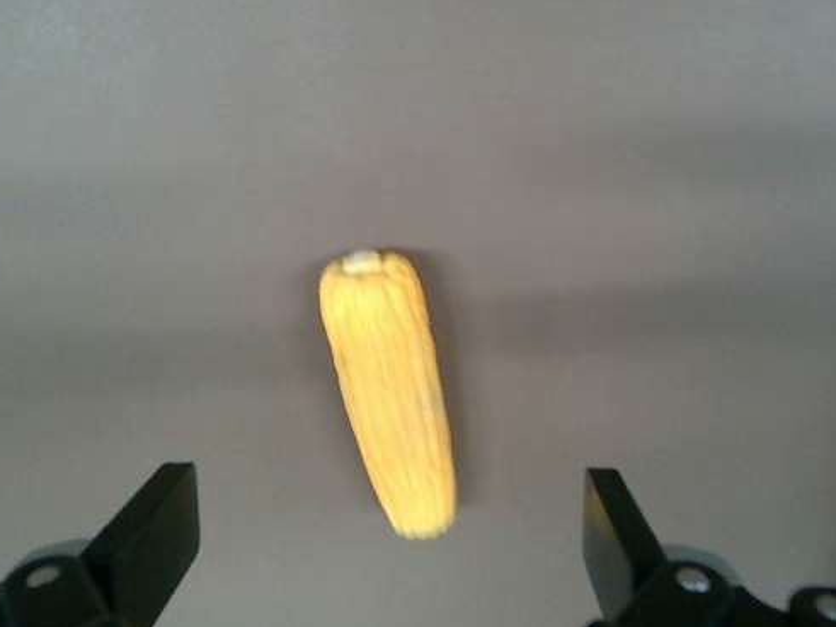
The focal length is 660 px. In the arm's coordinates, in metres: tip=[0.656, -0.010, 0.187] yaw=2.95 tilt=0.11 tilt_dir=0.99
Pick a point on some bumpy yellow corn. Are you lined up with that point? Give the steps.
Bumpy yellow corn: pixel (370, 290)
Going straight down, the gripper lands at: (430, 279)
Offset right in the picture ≈ -0.026 m
Offset up in the picture ≈ 0.006 m
Picture right, in the arm's axes = (cos(yaw), sin(yaw)) = (cos(2.95), sin(2.95)) = (-0.982, 0.190)
Picture up, in the arm's axes = (-sin(yaw), cos(yaw)) = (-0.190, -0.982)
Move = offset right × picture right + offset up × picture up = -0.026 × (-0.982, 0.190) + 0.006 × (-0.190, -0.982) = (0.024, -0.011) m
Goal = tip + move = (0.656, -0.010) + (0.024, -0.011) = (0.680, -0.021) m
Distance to move = √(0.024² + (-0.011)²) = 0.026 m
Lined up (within 0.02 m)? 0.026 ≥ 0.02, so no
